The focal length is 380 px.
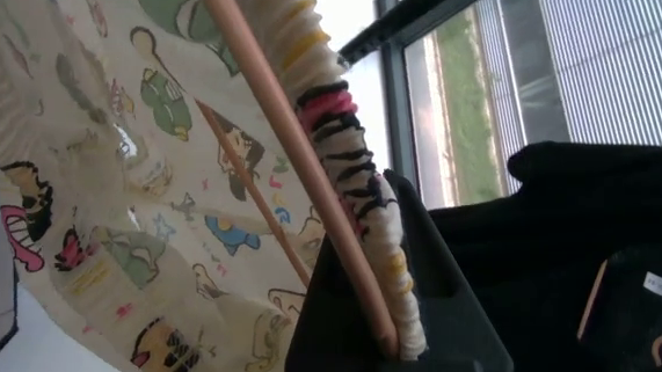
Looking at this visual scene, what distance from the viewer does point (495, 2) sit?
4.717ft

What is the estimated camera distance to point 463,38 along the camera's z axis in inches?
60.35

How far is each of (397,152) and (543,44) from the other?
656 millimetres

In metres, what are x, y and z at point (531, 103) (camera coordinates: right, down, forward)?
(0.686, -0.281, 1.260)

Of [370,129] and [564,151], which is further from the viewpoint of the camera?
[370,129]

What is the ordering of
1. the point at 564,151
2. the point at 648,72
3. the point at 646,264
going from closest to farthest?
1. the point at 646,264
2. the point at 564,151
3. the point at 648,72

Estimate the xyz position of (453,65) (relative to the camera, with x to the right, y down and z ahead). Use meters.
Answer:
(0.510, -0.498, 1.543)

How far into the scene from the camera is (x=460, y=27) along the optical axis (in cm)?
154.4

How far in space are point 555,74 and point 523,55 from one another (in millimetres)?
151

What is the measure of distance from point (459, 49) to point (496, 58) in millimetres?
193

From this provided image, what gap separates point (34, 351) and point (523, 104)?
56.75 inches

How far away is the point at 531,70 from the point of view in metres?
1.275

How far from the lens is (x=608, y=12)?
43.77 inches

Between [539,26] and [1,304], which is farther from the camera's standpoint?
[539,26]

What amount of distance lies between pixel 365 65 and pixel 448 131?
476 mm

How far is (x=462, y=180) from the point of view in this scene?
143.4cm

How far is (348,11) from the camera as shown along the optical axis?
1.682m

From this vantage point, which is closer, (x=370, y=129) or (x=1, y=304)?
(x=1, y=304)

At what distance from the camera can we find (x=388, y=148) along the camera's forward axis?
1622mm

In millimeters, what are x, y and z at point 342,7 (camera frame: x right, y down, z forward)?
(54, -786, 1663)

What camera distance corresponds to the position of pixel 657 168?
1.504 ft

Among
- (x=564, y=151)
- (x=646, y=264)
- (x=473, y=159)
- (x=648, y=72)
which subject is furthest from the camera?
(x=473, y=159)

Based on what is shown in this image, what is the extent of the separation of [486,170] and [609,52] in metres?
0.508
